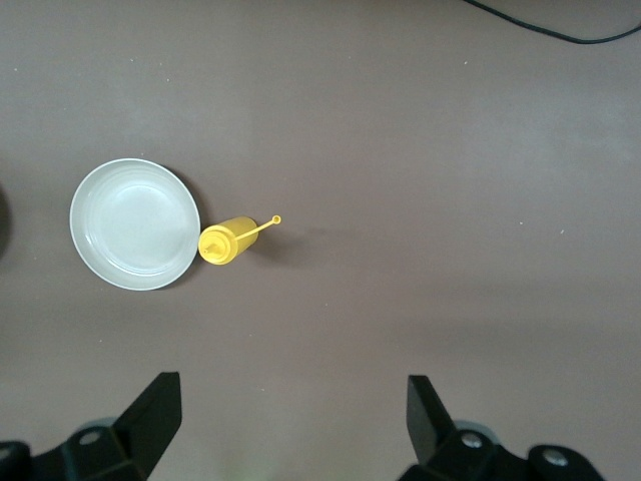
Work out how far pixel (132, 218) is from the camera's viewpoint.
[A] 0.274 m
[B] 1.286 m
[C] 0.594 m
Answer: C
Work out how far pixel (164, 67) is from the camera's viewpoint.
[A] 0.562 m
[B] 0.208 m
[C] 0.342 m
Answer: A
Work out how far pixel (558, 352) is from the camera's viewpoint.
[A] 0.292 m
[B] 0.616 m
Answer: B
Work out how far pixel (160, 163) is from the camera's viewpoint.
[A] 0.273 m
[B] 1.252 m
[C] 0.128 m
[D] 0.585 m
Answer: D
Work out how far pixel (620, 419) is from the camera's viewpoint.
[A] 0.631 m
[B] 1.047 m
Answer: A
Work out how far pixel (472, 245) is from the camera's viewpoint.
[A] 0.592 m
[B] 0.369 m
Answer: A
